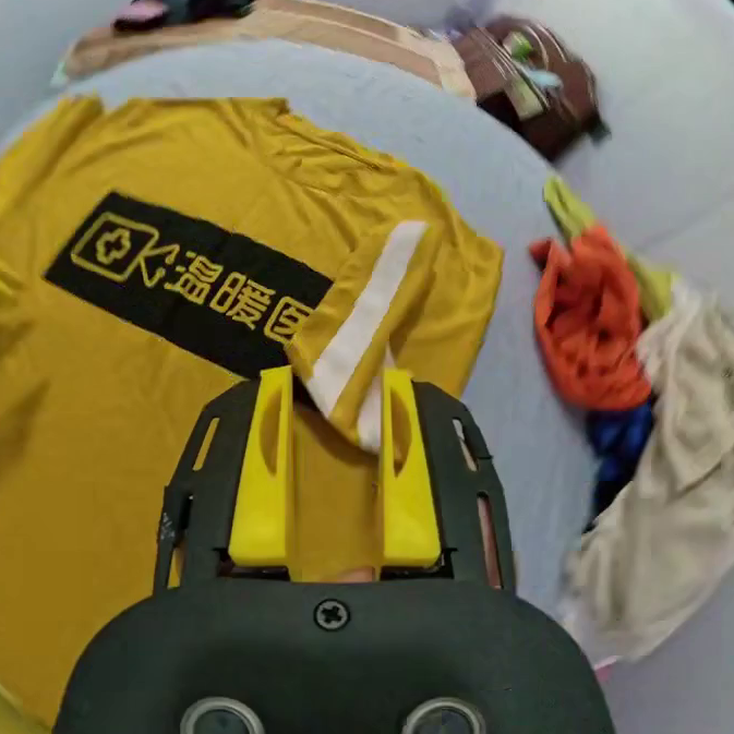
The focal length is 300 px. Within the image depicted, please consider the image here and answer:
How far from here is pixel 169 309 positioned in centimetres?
24.1

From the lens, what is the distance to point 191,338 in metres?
0.242

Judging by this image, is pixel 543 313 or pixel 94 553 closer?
pixel 94 553

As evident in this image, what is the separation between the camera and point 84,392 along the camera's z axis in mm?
194

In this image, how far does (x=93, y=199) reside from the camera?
0.234 m

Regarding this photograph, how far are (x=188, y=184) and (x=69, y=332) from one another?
0.211 metres

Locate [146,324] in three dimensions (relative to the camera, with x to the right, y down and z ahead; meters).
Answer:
(-0.199, -0.042, 0.230)

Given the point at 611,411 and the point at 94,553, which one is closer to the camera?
the point at 94,553

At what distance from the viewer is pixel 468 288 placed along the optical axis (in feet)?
1.231

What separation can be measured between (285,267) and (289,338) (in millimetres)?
78

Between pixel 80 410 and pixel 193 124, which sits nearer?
pixel 80 410

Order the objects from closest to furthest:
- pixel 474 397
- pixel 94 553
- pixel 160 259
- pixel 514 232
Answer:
pixel 94 553
pixel 160 259
pixel 474 397
pixel 514 232

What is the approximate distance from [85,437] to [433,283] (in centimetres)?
38.7

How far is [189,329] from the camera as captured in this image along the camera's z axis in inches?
9.59

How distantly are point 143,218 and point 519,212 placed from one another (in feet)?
1.995

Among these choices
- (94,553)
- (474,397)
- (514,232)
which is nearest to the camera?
(94,553)

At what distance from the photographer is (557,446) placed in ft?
1.214

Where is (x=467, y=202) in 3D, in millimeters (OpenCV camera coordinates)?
(168, -269, 448)

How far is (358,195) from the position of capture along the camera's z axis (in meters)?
0.357

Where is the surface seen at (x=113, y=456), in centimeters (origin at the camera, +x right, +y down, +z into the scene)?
(-21.2, 7.3, 19.2)

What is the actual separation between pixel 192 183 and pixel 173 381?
238 mm

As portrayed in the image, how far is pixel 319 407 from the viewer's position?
25.7 centimetres

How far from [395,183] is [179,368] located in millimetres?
365
